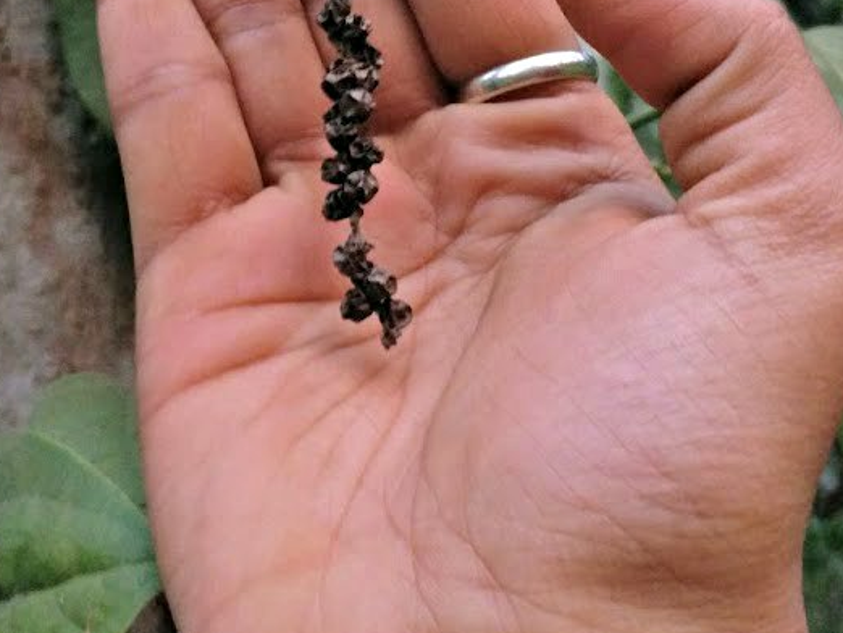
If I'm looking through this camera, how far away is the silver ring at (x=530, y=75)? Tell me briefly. Approximately 33.8 centimetres.
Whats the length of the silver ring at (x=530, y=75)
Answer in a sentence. My estimate is 2.4 centimetres.
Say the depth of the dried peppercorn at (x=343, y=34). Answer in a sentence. It's about 29.9 centimetres away.
